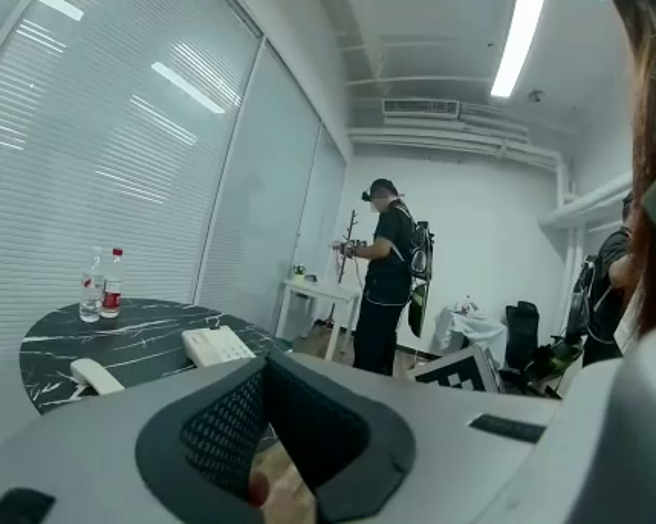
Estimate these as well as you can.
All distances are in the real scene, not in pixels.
[INFO] line length pixel (344, 84) to pixel (419, 122): 1.0 metres
[INFO] line length pixel (196, 222) to pixel (346, 92): 2.6 metres
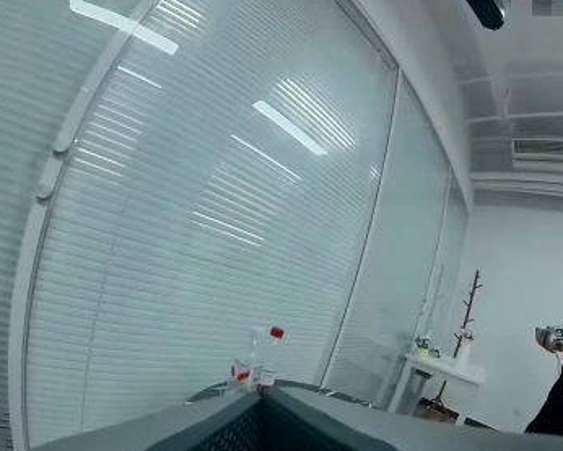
[INFO] line length pixel (101, 109) to pixel (370, 173): 1.0 metres
[INFO] line length pixel (160, 315) to pixel (345, 152): 0.9 metres
